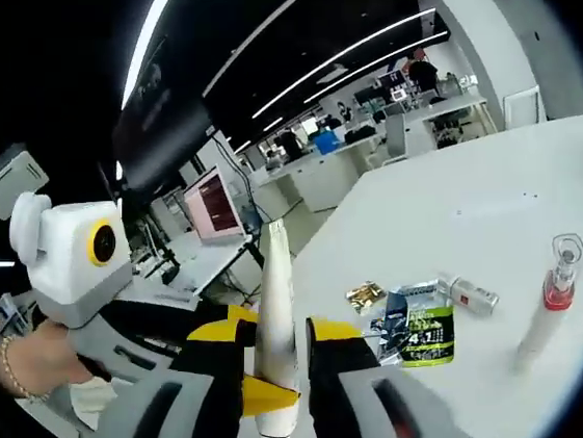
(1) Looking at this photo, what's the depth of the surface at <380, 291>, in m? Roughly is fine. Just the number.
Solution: 0.38
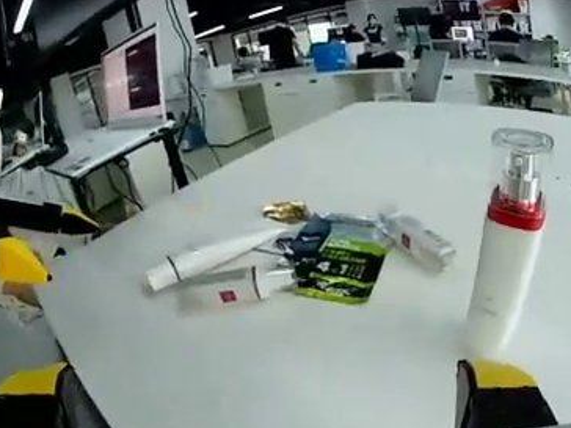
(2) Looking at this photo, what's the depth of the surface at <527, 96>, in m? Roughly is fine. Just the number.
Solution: 2.47
